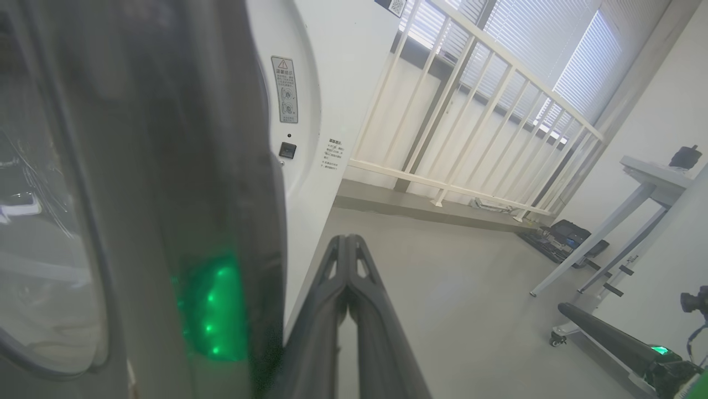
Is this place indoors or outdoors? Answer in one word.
Indoors
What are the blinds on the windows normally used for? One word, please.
Shading
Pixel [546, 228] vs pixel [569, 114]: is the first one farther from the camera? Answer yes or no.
yes
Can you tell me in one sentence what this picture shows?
A gripper points into a room with a white machine with a round, clear door on the left, a white railing by windows with blinds, and a robot arm and white table on the right.
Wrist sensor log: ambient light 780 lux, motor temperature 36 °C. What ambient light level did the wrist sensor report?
780 lux
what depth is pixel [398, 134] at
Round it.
about 1.5 m
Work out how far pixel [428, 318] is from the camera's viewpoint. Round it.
about 0.9 m
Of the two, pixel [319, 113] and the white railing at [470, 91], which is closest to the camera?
pixel [319, 113]
